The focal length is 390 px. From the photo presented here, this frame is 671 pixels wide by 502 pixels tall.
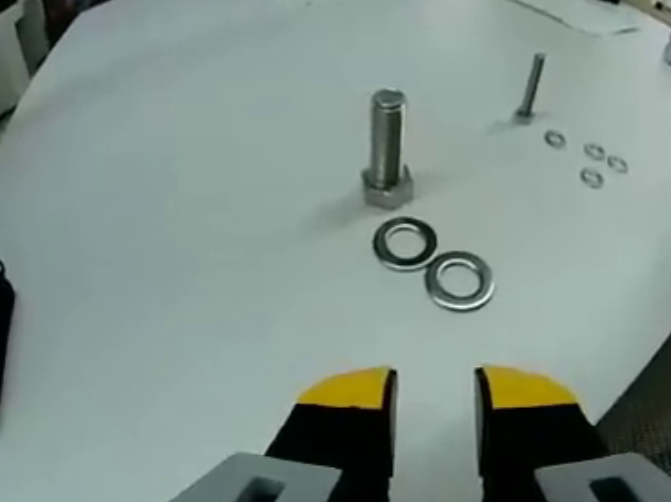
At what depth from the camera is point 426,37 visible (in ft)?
1.29

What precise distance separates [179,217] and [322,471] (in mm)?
205

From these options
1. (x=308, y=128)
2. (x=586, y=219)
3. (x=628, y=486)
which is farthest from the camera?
(x=308, y=128)

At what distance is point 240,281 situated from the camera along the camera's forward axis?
0.21m

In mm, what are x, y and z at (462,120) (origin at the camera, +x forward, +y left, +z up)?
(281, -99, 103)

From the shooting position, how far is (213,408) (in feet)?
0.54

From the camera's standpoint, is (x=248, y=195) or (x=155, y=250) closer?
(x=155, y=250)

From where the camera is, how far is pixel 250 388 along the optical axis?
6.65 inches

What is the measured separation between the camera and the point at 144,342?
0.608 ft

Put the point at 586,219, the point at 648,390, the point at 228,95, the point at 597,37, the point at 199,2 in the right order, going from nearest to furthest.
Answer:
the point at 648,390
the point at 586,219
the point at 228,95
the point at 597,37
the point at 199,2

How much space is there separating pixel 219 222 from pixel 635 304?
25.1cm

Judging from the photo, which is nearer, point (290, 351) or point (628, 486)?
point (628, 486)

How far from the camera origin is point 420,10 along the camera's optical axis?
463 millimetres

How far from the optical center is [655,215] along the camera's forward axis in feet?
0.66

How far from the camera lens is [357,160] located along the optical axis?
0.26 m

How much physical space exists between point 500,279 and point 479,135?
131 mm

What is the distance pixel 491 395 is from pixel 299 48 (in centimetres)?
40.6

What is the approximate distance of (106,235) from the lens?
0.768ft

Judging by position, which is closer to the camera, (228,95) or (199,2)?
(228,95)

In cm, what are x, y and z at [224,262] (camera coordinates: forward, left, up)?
(21.4, 6.4, -0.8)

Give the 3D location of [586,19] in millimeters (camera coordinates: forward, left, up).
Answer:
(467, -416, 399)

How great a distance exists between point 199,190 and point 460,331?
7.46 inches

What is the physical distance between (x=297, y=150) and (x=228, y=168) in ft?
0.17
